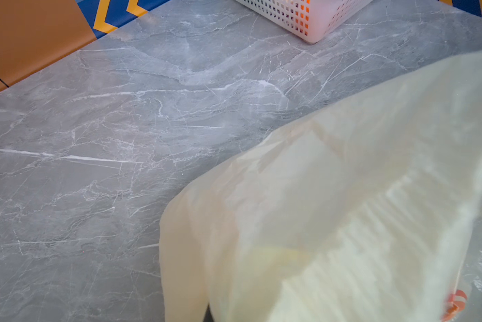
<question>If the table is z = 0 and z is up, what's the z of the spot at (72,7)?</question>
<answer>4.8 cm.</answer>
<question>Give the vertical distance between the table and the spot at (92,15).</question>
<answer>2.2 cm.</answer>
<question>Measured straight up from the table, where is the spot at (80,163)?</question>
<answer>0.0 cm.</answer>
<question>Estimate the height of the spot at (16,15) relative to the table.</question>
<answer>7.4 cm.</answer>
